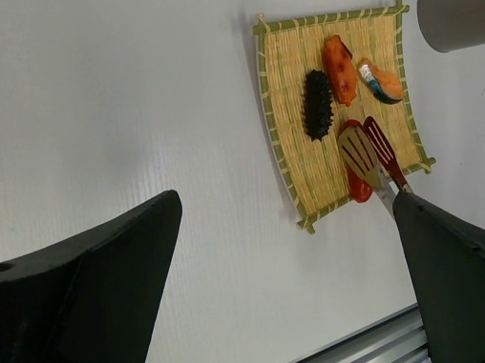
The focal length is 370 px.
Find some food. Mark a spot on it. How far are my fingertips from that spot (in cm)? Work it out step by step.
Where the fingertips would meet: at (289, 201), depth ≈ 14.9 cm
Food: at (336, 54), depth ≈ 40.0 cm
Forward = object depth - fingertip depth = 40.0 - 14.9 = 25.1 cm
Right of the fingertips ≈ 4.7 cm
Down from the fingertips ≈ -12.5 cm
Distance = √(forward² + right² + down²) = √(25.1² + 4.7² + (-12.5)²) = 28.4 cm
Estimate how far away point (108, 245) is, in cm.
9.0
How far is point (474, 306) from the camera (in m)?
0.087
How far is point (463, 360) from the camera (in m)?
0.092
